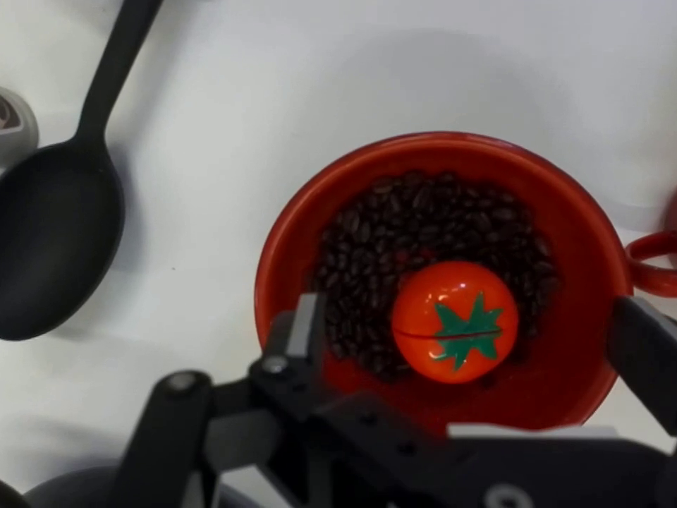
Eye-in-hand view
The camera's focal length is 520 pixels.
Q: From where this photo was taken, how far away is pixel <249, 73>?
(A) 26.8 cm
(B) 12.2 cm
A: A
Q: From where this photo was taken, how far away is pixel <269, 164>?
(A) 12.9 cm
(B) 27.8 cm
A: B
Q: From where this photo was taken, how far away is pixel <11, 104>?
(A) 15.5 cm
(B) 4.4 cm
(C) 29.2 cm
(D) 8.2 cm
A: C
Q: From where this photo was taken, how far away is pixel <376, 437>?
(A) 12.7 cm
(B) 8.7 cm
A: B
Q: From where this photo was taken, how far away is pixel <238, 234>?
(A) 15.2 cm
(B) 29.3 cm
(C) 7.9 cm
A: B
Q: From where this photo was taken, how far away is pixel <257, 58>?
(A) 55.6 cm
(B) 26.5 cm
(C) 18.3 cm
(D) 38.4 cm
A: B
